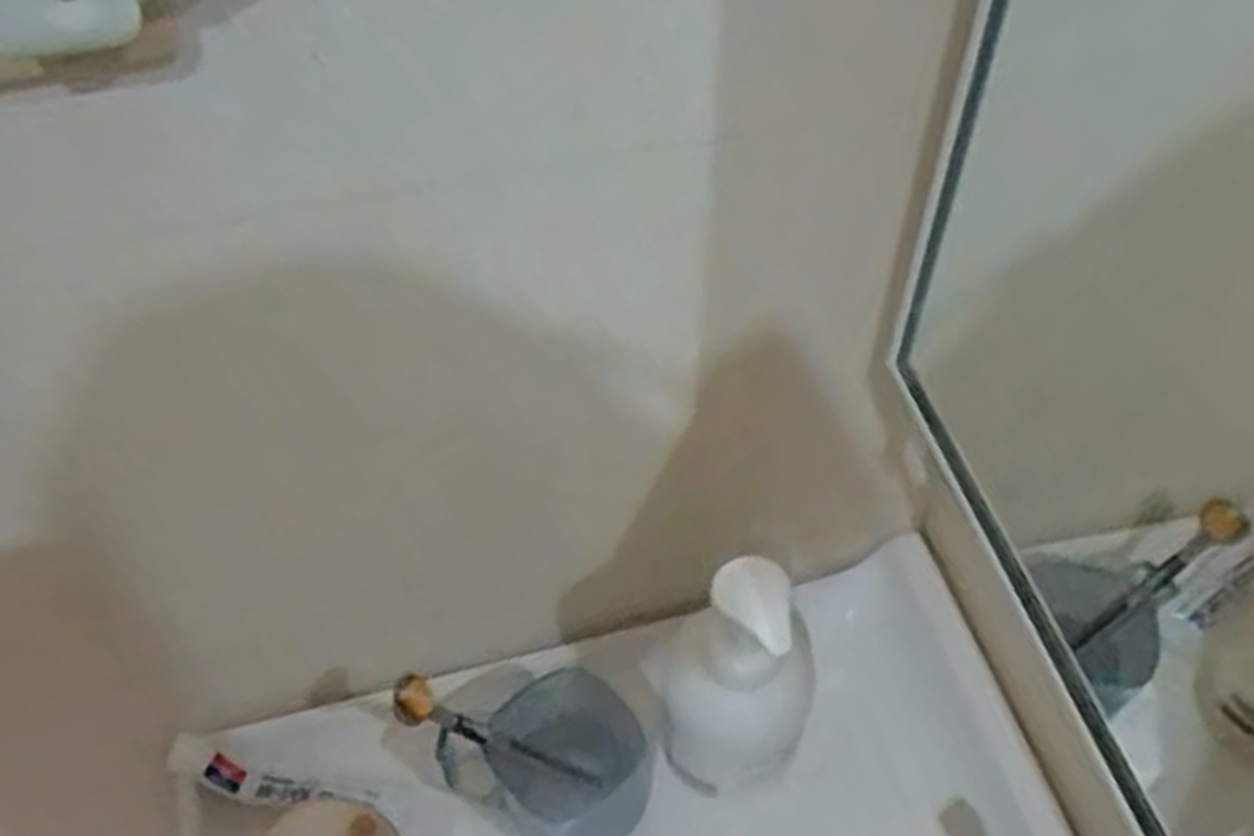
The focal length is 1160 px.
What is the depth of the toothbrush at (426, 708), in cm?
60.3
